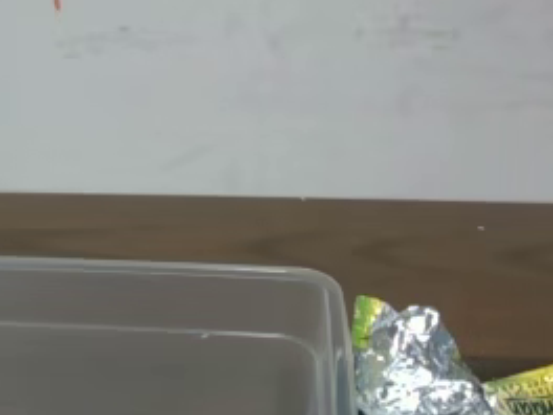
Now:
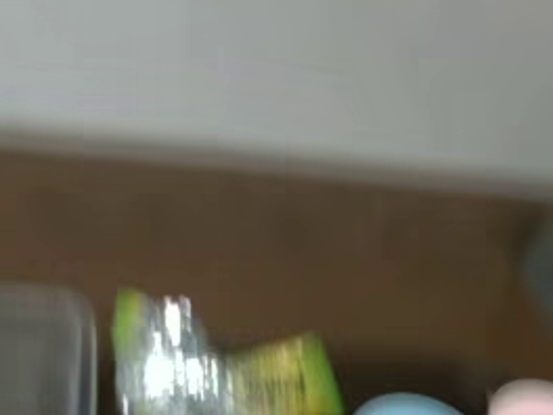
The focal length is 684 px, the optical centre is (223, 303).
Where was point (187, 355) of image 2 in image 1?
[436, 361]
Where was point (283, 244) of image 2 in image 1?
[528, 276]
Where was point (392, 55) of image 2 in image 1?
out of view
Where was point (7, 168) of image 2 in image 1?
[226, 222]
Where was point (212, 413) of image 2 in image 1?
out of view
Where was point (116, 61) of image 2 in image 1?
[330, 115]
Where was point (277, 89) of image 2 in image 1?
[502, 126]
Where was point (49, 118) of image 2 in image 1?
[264, 179]
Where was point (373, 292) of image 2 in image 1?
out of view
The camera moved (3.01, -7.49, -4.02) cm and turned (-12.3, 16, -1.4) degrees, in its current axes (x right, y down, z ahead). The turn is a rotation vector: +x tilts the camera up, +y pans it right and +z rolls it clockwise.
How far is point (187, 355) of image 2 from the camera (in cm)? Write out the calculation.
In image 1: (436, 361)
Lens distortion: small
With the camera's turn undone = (436, 361) rotated by (12.3, -16, 1.4) degrees = (239, 216)
Disparity in y = 216 - 355 = -139 px
Pixels from centre = 216 - 303 = -87 px
Depth = (focal length * move down - pixels from centre * move ahead) / disparity = (684 * (-7.49) - (-87) * (-4.02)) / (-139) = (-5123.16 - 349.74) / (-139) = -5472.9 / (-139) = 39.4 cm
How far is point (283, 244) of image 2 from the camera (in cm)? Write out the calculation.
In image 1: (528, 276)
Lens distortion: small
With the camera's turn undone = (528, 276) rotated by (12.3, -16, 1.4) degrees = (327, 138)
Disparity in y = 138 - 244 = -106 px
Pixels from centre = 138 - 303 = -165 px
Depth = (focal length * move down - pixels from centre * move ahead) / disparity = (684 * (-7.49) - (-165) * (-4.02)) / (-106) = (-5123.16 - 663.3) / (-106) = -5786.46 / (-106) = 54.6 cm
